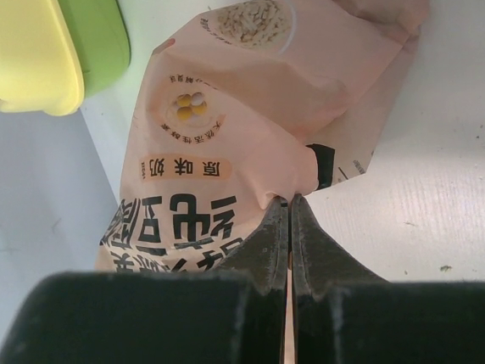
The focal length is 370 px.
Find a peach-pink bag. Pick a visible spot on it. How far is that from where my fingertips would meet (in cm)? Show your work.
Where the fingertips would meet: pixel (290, 202), depth ≈ 14.9 cm
Peach-pink bag: pixel (275, 75), depth ≈ 14.5 cm
Ahead = object depth - fingertip depth = 14.5 - 14.9 = -0.4 cm
Right of the fingertips ≈ -0.6 cm
Down from the fingertips ≈ -5.0 cm
Distance = √(ahead² + right² + down²) = √((-0.4)² + (-0.6)² + (-5.0)²) = 5.1 cm
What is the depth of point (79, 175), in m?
0.809
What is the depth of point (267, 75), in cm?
14.4
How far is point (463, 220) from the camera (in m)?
0.226
